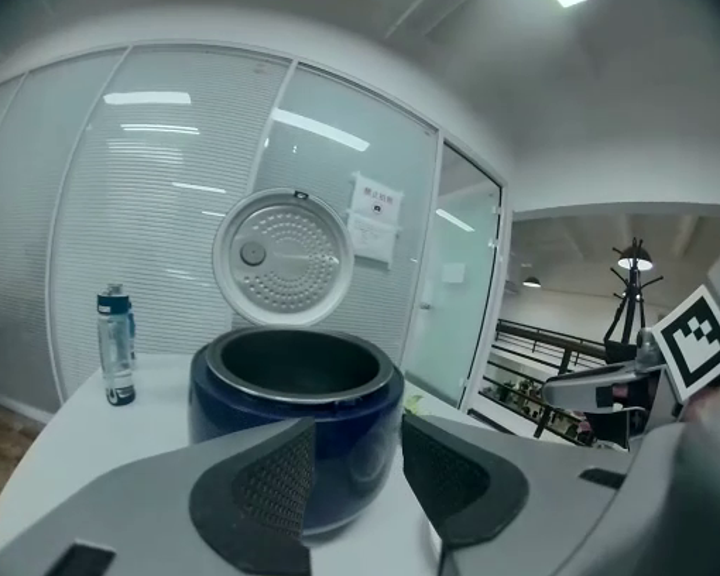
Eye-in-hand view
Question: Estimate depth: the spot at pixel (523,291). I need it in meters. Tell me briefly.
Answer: Roughly 4.50 m.

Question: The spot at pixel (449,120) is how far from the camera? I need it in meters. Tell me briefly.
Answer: Close to 1.45 m.

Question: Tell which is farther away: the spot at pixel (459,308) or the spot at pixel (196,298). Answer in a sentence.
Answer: I think the spot at pixel (459,308).

